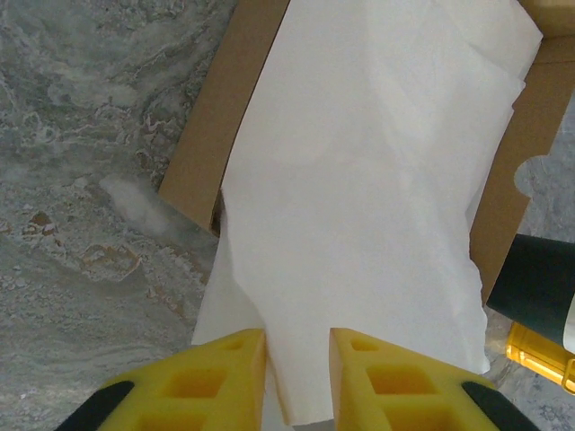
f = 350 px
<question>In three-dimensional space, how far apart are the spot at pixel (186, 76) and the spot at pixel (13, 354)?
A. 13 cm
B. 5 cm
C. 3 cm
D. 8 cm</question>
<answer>A. 13 cm</answer>
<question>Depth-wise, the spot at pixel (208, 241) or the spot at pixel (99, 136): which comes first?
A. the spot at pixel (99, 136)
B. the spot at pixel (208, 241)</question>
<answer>A. the spot at pixel (99, 136)</answer>
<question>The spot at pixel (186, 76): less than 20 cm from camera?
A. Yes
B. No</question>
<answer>A. Yes</answer>
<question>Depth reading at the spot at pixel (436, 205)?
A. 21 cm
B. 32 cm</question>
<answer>A. 21 cm</answer>
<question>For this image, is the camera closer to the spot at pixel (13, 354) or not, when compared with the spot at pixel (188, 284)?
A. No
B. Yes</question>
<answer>B. Yes</answer>
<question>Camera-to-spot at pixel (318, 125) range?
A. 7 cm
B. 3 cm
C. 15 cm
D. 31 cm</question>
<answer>C. 15 cm</answer>
